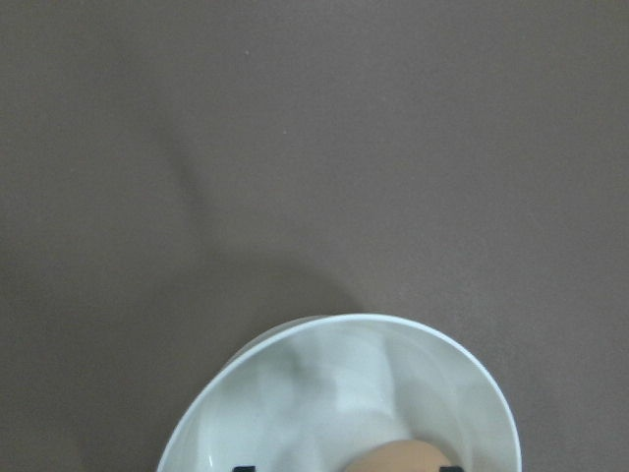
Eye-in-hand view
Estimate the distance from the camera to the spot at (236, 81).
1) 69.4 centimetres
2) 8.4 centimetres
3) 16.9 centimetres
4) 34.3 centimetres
3
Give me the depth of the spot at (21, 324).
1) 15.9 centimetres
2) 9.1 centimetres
1
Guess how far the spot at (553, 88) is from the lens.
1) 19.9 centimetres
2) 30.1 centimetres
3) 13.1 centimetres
1
